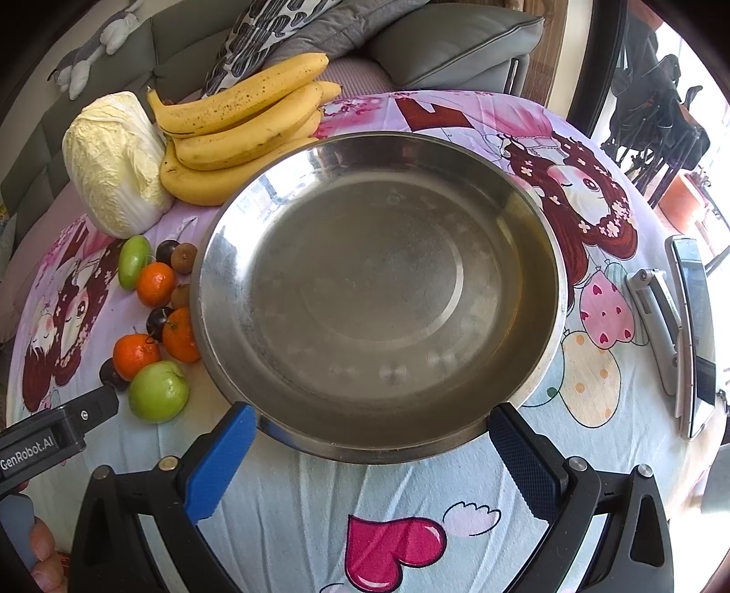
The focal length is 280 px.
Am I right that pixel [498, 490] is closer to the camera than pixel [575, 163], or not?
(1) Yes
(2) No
(1)
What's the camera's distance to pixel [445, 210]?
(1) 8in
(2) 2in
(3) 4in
(1)
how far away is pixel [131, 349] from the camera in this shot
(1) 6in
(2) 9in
(1)
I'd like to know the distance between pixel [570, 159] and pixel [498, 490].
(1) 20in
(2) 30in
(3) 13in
(3)
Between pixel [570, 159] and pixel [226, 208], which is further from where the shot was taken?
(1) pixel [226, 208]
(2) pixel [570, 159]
(2)
